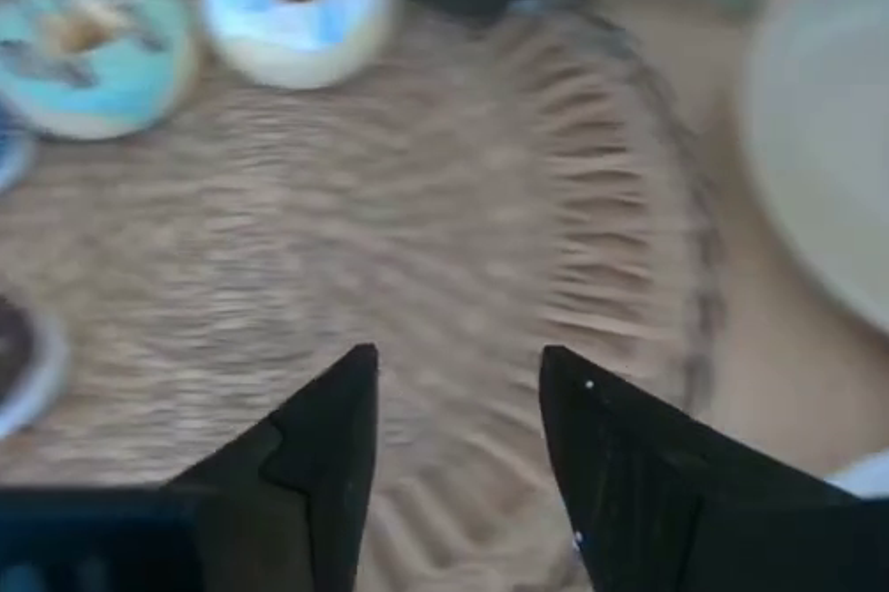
<question>Check whether the white plate seen at column 852, row 96 sits less than 0.5m away from the jaw tips. Return a boolean.</question>
<answer>true</answer>
<question>Check whether the white-iced donut seen at column 299, row 23 sits less than 0.38m away from the jaw tips. Return a boolean.</question>
<answer>true</answer>
